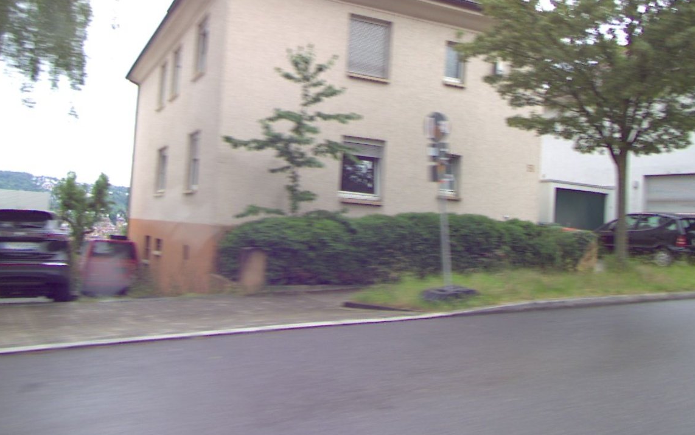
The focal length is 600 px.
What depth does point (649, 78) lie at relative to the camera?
36.4ft

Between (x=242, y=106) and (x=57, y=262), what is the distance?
5741mm

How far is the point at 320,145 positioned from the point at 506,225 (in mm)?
5028

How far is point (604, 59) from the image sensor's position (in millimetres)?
11643

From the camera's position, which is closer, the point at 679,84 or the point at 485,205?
the point at 679,84

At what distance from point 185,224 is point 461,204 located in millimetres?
7432

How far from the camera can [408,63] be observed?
1588cm

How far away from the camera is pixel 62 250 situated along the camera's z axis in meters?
9.62

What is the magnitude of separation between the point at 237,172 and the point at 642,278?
27.3 ft

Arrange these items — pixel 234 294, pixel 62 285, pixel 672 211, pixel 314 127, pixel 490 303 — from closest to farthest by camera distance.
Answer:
pixel 490 303, pixel 62 285, pixel 234 294, pixel 314 127, pixel 672 211

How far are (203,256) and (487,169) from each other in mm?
8331

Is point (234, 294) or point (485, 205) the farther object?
point (485, 205)

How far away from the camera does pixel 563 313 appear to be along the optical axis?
8.72 m

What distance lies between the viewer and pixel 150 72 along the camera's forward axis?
72.1 feet

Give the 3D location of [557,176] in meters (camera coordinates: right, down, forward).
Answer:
(7.57, -1.45, 22.88)

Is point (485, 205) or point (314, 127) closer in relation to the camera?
point (314, 127)

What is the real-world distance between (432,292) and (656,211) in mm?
17270

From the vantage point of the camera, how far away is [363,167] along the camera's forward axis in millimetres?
17530

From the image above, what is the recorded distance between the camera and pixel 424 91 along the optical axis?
52.9 ft

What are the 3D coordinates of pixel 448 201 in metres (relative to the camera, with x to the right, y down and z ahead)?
(2.68, -0.42, 16.56)

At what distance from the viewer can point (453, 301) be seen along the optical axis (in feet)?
28.1

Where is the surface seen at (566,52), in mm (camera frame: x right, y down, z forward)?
(3628, -2657, 10443)

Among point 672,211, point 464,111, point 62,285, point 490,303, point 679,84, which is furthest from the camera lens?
point 672,211
